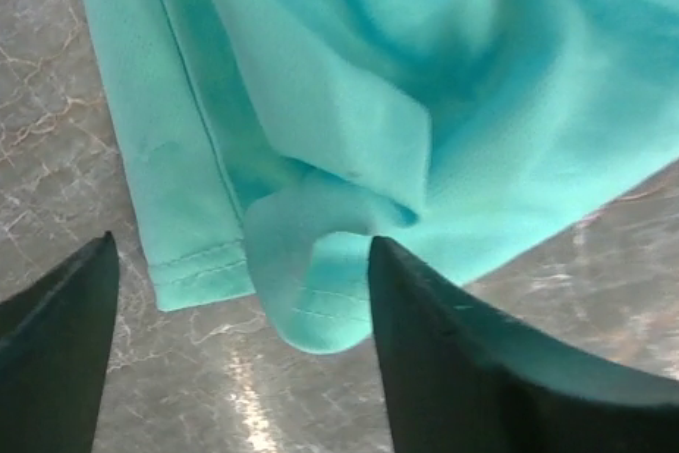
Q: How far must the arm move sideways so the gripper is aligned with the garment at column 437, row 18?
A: Roughly 5.0cm to the right.
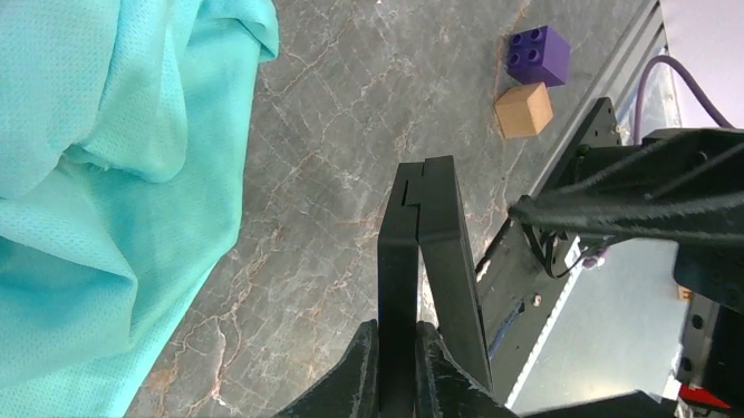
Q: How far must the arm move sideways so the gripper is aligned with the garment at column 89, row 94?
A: Roughly 9.0cm to the left.
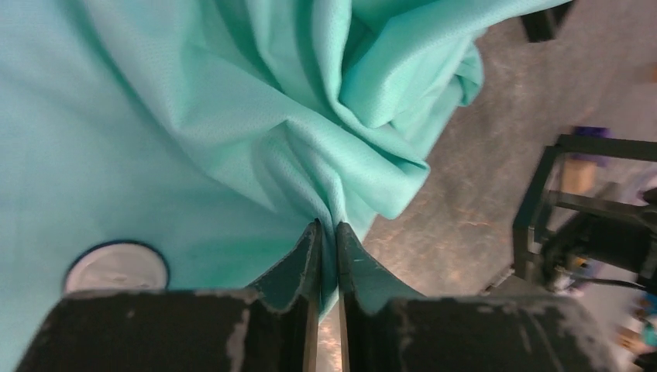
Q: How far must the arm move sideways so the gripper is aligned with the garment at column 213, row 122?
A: Roughly 4.9cm to the left.
